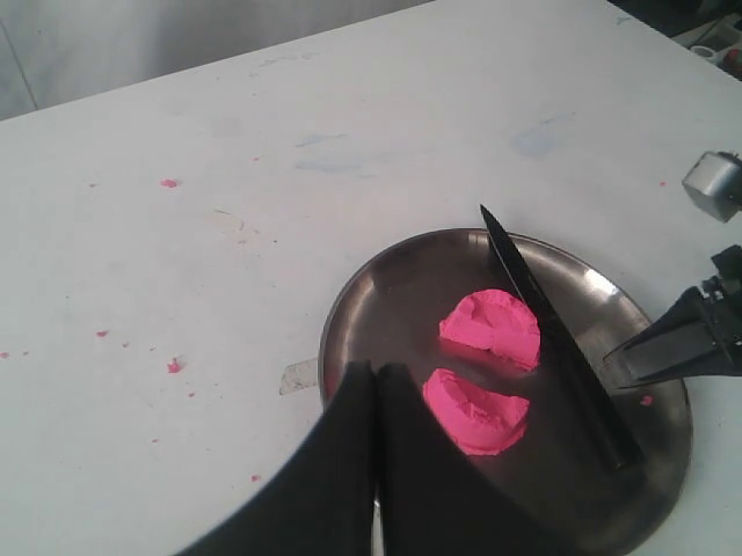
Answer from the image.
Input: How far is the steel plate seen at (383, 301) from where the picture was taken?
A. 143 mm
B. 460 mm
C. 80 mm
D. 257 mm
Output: B
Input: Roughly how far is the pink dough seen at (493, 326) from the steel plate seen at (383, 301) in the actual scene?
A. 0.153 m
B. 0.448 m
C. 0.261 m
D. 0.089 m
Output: D
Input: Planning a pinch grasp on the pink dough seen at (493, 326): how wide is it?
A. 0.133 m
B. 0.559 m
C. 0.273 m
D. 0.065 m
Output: D
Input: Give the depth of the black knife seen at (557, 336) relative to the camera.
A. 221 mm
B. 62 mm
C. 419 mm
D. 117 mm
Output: C
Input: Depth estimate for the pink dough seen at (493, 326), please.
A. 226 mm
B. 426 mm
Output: B
